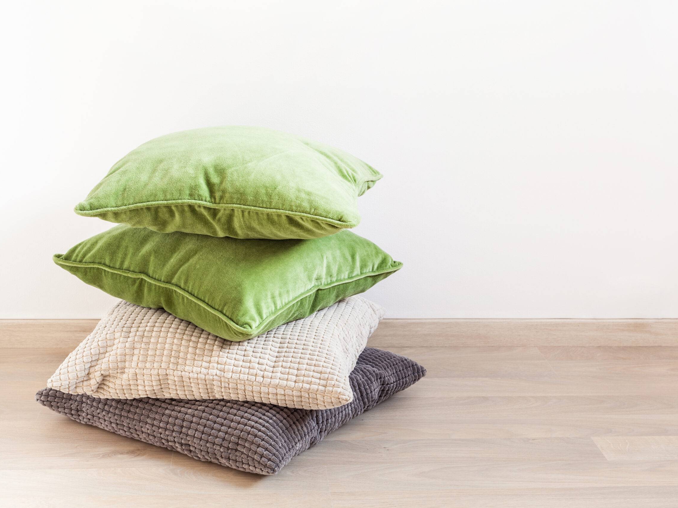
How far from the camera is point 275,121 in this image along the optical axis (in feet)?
4.41

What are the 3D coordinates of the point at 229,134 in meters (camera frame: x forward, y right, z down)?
(1.03, -0.18, -0.20)

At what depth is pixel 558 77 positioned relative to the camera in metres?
1.33

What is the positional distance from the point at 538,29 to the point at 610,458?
34.5 inches

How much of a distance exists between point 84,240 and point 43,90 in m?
0.33

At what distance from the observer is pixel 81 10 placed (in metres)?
1.28

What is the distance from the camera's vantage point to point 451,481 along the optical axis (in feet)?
3.05

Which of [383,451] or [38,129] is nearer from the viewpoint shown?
[383,451]

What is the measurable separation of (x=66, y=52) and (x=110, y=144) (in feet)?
0.67

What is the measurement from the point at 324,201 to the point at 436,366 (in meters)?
0.61

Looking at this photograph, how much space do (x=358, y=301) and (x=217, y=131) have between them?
16.5 inches

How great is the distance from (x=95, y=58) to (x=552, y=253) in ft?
3.61

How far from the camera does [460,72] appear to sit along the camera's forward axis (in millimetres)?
1324

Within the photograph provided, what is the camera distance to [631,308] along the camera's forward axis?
1.48 meters

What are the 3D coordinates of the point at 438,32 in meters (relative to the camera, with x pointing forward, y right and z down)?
(1.30, 0.21, -0.47)

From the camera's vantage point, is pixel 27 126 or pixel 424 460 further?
pixel 27 126

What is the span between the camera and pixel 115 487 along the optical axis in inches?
36.0

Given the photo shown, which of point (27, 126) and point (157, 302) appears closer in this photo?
point (157, 302)

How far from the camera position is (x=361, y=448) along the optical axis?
102cm

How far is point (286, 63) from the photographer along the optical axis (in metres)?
1.31

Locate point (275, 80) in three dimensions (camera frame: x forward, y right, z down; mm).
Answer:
(1320, -135, -372)
